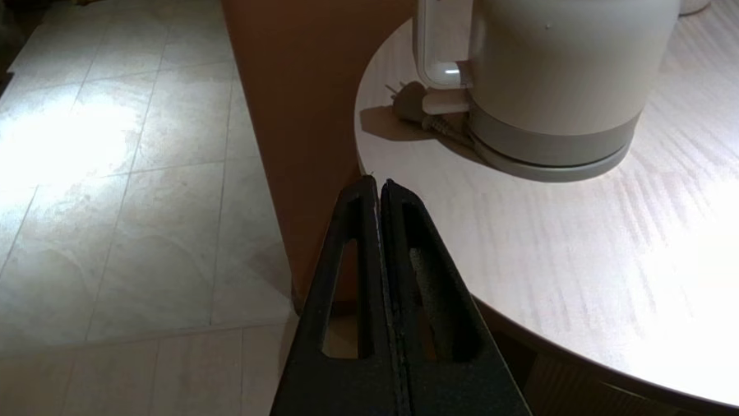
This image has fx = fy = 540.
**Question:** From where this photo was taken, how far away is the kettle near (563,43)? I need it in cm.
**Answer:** It's 37.0 cm away.

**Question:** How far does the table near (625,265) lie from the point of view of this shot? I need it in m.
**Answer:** 0.377 m from the camera.

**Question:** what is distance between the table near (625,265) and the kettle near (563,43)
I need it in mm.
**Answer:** About 158 mm, straight-line.

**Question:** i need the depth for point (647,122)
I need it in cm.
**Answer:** Estimated at 47.1 cm.

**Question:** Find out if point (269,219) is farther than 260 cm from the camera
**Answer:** no

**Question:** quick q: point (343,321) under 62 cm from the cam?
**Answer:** no

